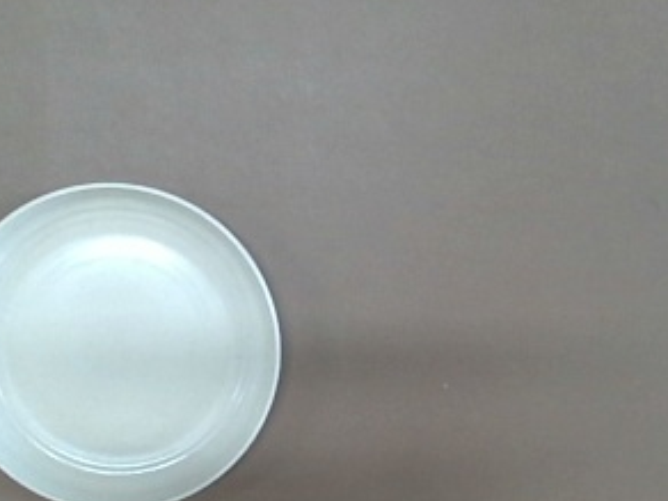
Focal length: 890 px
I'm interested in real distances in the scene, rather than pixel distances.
direct distance pixel (x=623, y=255)–pixel (x=383, y=177): 15.7 centimetres
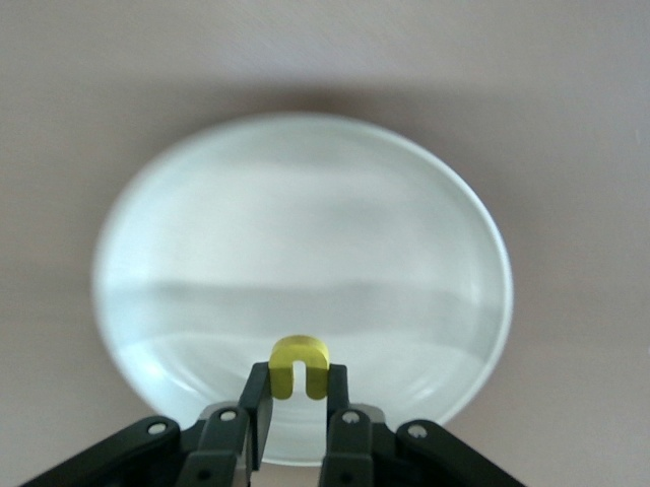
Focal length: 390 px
direct distance pixel (x=199, y=163)–pixel (x=158, y=341): 10.3 centimetres
